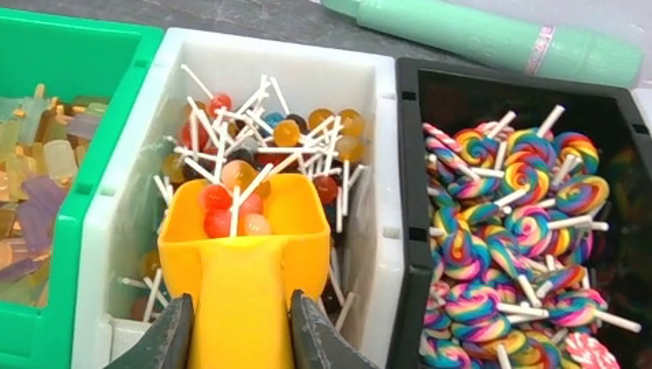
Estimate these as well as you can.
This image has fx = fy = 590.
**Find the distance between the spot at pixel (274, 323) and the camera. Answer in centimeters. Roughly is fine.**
12 cm

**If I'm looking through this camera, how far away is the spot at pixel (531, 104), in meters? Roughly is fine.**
0.32 m

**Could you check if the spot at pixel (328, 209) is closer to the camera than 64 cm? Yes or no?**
Yes

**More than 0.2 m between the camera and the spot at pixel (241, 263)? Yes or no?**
No

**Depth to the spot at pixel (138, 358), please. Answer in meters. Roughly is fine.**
0.10 m

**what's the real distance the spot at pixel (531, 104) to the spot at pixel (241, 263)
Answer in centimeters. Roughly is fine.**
22 cm

